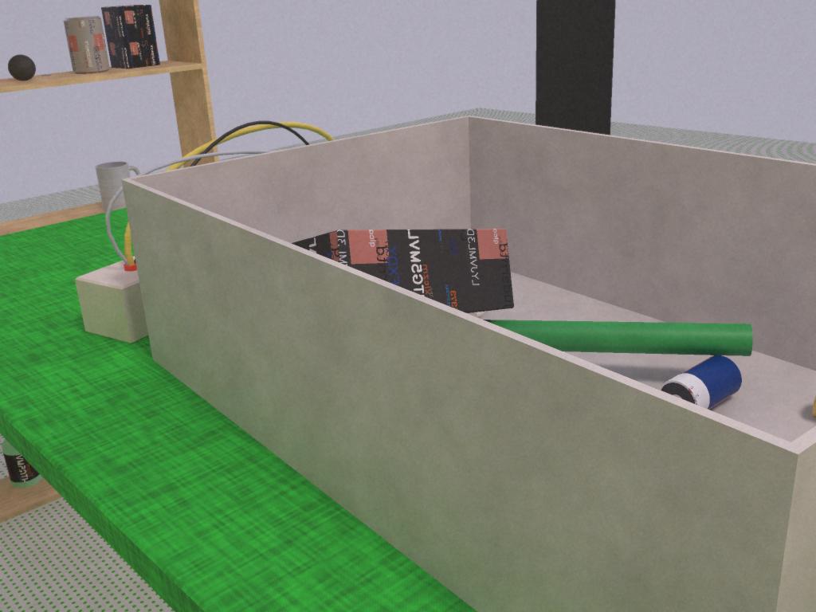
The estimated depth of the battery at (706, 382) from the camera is 24.4 inches.
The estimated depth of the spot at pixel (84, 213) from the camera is 72.3 inches.
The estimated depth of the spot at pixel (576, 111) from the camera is 116.4 inches.
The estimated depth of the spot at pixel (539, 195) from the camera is 34.8 inches.
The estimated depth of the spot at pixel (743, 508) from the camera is 11.7 inches.
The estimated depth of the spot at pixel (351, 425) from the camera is 20.1 inches.
